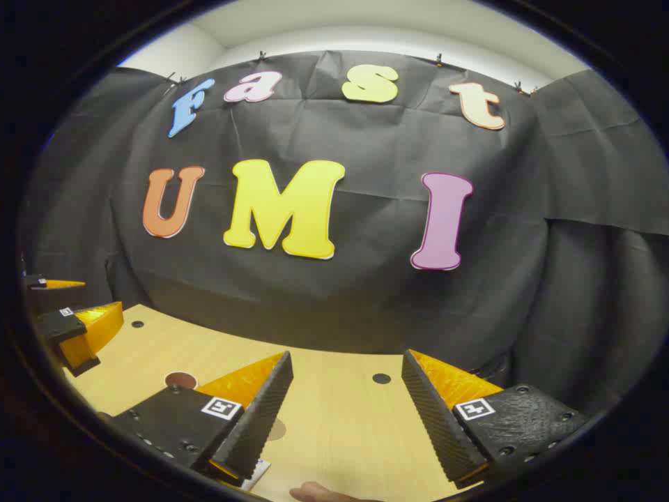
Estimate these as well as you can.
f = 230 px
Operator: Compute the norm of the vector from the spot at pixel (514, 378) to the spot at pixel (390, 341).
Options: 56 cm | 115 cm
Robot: 56 cm
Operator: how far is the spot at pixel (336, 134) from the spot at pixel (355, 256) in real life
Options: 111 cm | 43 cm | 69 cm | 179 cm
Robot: 43 cm
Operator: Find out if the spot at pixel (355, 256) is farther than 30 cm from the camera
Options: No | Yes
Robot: Yes
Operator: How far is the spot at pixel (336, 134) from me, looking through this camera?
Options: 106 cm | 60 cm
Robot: 60 cm
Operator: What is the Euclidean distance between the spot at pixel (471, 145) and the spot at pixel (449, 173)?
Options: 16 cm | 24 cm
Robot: 16 cm
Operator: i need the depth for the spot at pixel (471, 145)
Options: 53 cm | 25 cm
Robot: 53 cm
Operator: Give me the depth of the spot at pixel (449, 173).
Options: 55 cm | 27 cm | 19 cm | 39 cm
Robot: 55 cm
